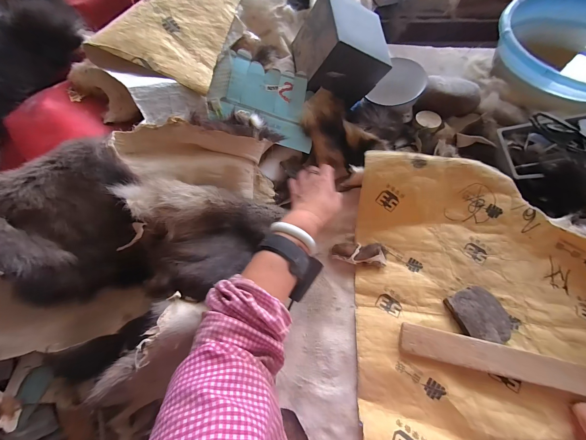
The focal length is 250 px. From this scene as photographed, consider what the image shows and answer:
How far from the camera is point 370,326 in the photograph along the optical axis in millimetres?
412

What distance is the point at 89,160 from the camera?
0.32 metres

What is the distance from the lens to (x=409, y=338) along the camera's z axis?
0.39 metres

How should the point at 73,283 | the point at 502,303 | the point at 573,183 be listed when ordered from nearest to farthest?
the point at 73,283, the point at 502,303, the point at 573,183

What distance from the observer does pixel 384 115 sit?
0.52 metres

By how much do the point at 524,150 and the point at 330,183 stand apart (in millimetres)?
419

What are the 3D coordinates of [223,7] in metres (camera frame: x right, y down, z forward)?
(-0.128, -0.394, 0.472)

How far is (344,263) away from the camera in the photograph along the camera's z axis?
0.47 m

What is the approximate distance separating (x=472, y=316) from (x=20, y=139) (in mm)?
723

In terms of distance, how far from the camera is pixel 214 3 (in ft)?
1.52

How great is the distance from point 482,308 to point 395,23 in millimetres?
910

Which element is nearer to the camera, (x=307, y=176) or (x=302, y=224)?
(x=302, y=224)

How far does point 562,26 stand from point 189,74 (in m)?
1.03

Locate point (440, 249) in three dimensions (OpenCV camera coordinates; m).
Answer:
(0.271, 0.054, 0.468)

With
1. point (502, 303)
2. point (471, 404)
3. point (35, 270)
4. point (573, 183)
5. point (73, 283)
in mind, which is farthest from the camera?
point (573, 183)

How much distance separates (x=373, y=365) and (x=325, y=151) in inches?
15.01

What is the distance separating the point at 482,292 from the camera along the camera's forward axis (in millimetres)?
429

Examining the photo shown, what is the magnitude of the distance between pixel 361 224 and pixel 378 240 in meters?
0.04

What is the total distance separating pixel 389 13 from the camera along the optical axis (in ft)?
2.73

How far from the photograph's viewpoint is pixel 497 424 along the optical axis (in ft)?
1.16

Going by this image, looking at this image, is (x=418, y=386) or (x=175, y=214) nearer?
(x=175, y=214)

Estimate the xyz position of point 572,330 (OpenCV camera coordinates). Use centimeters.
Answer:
(44.4, 17.5, 40.4)

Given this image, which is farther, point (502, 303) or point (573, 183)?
point (573, 183)
